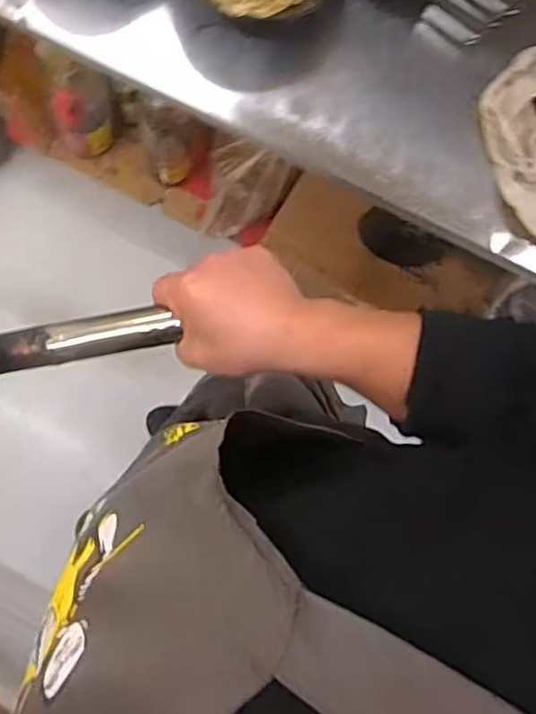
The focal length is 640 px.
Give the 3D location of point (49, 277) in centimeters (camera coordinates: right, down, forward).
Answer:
(-49.7, -19.0, 137.0)

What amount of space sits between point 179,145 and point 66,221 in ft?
1.298

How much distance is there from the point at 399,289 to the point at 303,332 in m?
0.715

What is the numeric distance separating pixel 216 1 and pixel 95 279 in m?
0.861

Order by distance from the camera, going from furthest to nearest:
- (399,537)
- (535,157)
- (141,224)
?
(141,224)
(535,157)
(399,537)

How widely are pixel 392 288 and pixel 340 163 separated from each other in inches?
17.93

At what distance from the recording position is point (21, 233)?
1352 millimetres

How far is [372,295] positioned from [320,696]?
91.9 cm

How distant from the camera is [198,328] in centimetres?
43.7

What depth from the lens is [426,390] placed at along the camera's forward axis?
40.1cm

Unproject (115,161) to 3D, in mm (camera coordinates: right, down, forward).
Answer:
(-316, -411, 1231)

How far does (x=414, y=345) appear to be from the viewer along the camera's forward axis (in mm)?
402

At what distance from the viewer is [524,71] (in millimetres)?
656

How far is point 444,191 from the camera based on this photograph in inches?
26.32

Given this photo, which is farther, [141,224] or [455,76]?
[141,224]

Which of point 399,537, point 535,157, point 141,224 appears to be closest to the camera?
point 399,537

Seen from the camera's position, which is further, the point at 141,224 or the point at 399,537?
the point at 141,224

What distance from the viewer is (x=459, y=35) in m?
0.684

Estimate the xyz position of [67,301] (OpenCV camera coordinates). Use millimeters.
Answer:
(-455, -136, 1385)

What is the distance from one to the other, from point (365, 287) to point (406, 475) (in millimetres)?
718

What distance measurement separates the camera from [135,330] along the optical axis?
46.9 cm

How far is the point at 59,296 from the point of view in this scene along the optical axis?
137.9 centimetres
